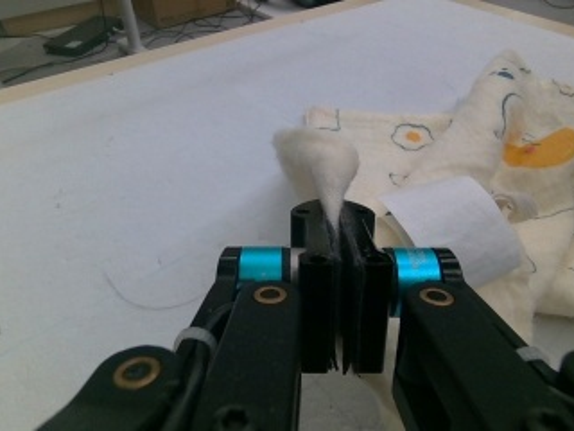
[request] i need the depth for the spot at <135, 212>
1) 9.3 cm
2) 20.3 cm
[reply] 2
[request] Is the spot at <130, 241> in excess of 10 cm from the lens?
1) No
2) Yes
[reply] 2
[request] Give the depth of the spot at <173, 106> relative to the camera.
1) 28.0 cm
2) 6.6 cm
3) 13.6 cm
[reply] 1
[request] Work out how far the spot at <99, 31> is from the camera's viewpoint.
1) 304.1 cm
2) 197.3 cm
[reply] 2
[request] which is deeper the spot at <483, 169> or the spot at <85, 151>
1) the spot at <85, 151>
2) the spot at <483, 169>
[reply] 1
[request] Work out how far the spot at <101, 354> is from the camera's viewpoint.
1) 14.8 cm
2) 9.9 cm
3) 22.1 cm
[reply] 1
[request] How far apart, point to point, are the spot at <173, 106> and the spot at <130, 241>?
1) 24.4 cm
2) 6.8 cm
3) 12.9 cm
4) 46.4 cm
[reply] 3
